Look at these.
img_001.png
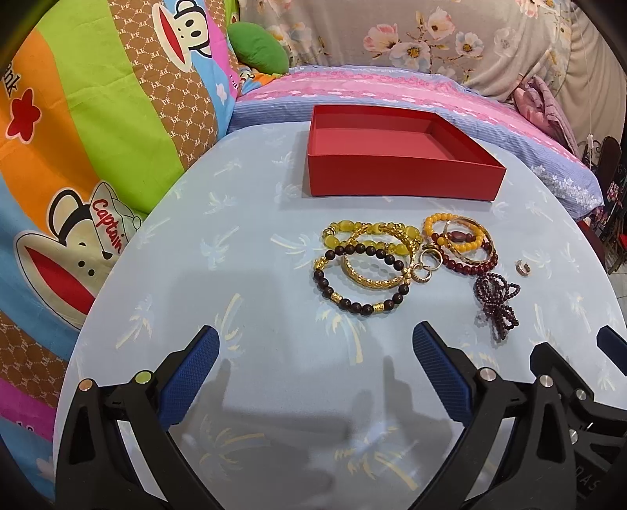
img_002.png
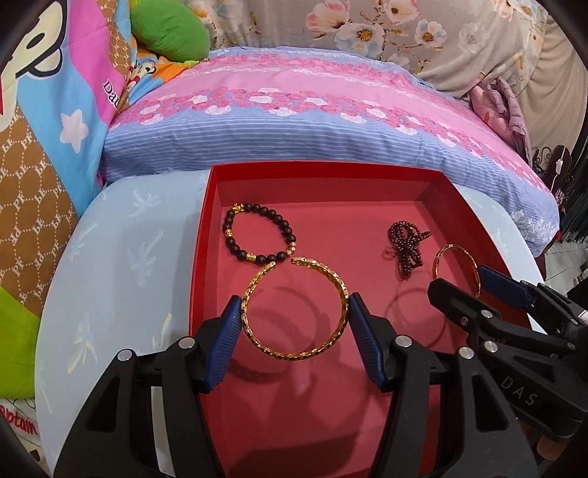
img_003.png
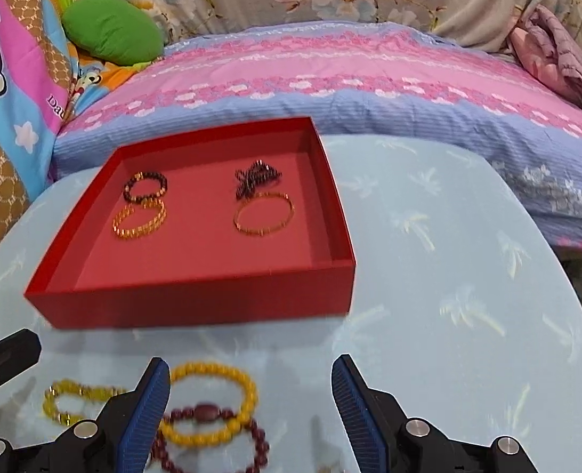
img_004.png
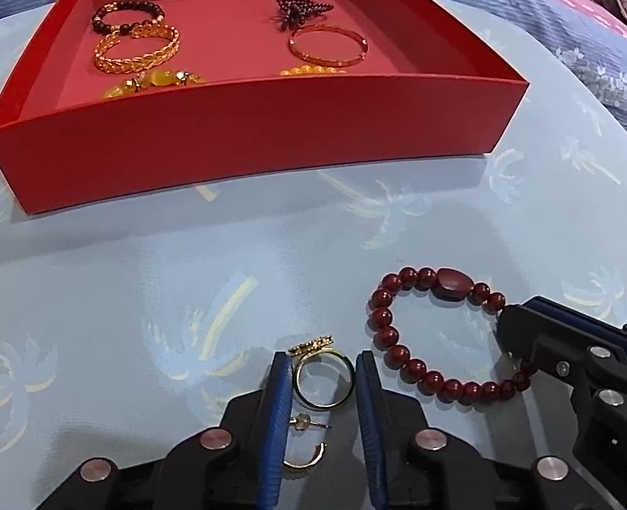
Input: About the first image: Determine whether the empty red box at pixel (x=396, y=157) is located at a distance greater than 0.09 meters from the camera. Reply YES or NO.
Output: YES.
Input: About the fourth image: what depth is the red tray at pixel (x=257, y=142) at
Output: The camera is separated from the red tray at pixel (x=257, y=142) by 0.156 meters.
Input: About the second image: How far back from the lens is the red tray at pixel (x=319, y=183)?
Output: By my estimate, the red tray at pixel (x=319, y=183) is 0.204 meters from the camera.
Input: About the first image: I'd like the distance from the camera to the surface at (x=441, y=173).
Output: The distance between the camera and the surface at (x=441, y=173) comes out to 0.225 meters.
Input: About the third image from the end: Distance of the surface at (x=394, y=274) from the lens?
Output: The estimated depth of the surface at (x=394, y=274) from the camera is 0.179 meters.
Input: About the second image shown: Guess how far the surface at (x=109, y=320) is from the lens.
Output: By my estimate, the surface at (x=109, y=320) is 0.128 meters from the camera.
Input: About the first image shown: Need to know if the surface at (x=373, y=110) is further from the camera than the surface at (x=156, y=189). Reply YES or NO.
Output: YES.
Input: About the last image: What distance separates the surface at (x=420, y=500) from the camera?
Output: The distance between the camera and the surface at (x=420, y=500) comes out to 0.065 meters.
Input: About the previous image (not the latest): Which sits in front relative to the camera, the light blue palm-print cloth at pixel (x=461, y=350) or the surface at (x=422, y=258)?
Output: Between the surface at (x=422, y=258) and the light blue palm-print cloth at pixel (x=461, y=350), the nearer to the camera turns out to be the light blue palm-print cloth at pixel (x=461, y=350).
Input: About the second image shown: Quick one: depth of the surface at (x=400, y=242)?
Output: The distance between the lens and the surface at (x=400, y=242) is 0.191 meters.
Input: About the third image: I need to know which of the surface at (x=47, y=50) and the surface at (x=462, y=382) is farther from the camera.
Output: Of the pair the surface at (x=47, y=50) and the surface at (x=462, y=382), the one farther out is the surface at (x=47, y=50).
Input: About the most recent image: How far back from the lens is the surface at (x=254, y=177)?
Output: Seen from the camera, the surface at (x=254, y=177) lies at a depth of 0.173 meters.
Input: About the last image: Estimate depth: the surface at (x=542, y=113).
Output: The surface at (x=542, y=113) lies at roughly 0.255 meters from the camera.
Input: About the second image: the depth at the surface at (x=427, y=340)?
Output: The depth at the surface at (x=427, y=340) is 0.144 meters.
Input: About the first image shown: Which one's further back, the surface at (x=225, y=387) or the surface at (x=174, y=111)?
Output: When the surface at (x=225, y=387) and the surface at (x=174, y=111) are compared by camera distance, the farther is the surface at (x=174, y=111).
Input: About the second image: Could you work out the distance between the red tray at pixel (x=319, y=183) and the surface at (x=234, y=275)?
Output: distance from the red tray at pixel (x=319, y=183) to the surface at (x=234, y=275) is roughly 0.112 meters
